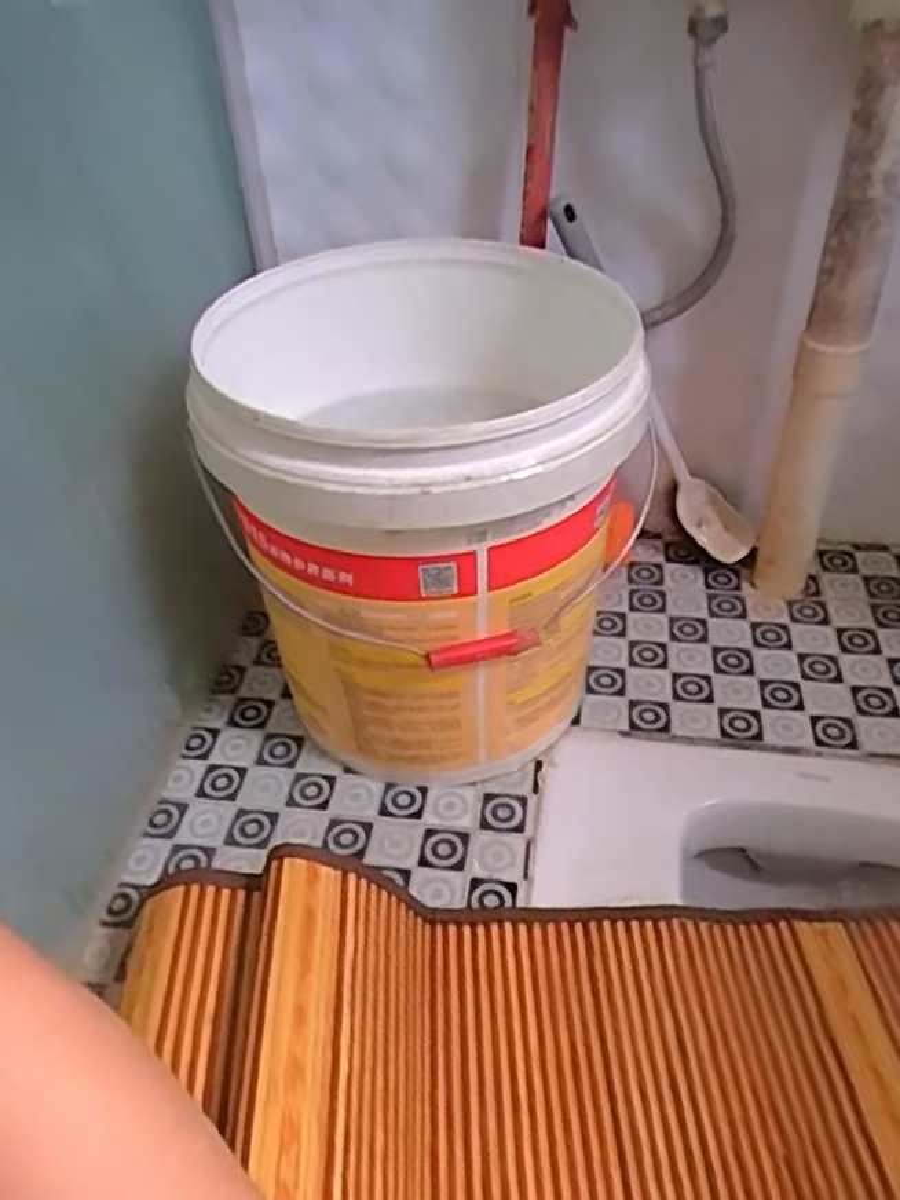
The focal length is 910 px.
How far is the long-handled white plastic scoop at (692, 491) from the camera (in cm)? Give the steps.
Opposite edges: (549, 208), (744, 559)
Physical span ~ 34.8 cm
Span in the image = sqrt((744 - 549)**2 + (559 - 208)**2) = 402 px
Depth = focal length * physical span / span in the image = 910 * 34.8 / 402 = 78.8 cm
